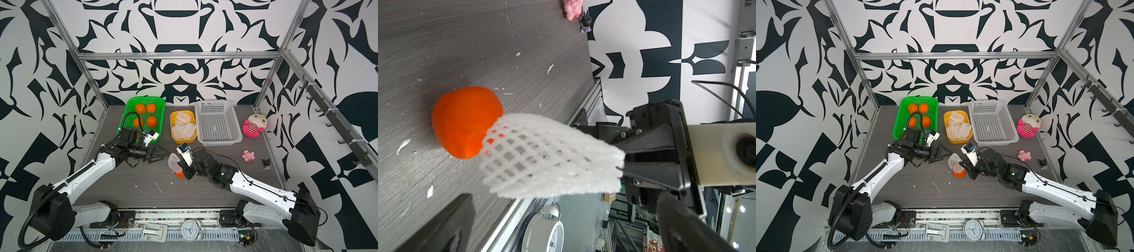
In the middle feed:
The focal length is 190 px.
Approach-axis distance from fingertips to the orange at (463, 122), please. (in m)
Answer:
About 0.098 m.
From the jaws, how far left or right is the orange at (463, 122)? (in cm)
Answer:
9.8 cm to the left.
